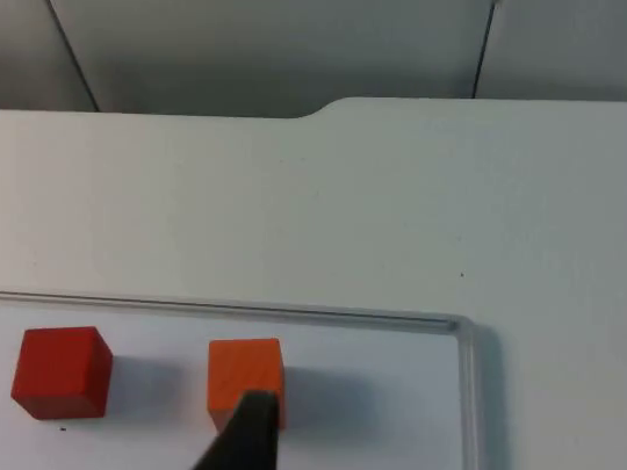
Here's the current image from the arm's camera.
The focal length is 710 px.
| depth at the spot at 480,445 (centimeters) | 49.7 |
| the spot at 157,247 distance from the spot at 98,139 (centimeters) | 14.7 |
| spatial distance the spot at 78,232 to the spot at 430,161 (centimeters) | 32.1 |
